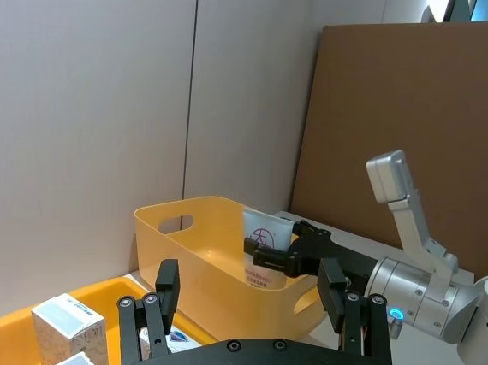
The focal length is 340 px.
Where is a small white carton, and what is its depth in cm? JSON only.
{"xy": [70, 328], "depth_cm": 29.5}
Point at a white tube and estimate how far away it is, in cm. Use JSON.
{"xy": [270, 231], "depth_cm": 40.8}
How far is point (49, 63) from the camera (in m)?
0.385
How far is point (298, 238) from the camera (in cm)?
40.9
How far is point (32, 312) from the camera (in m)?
0.311
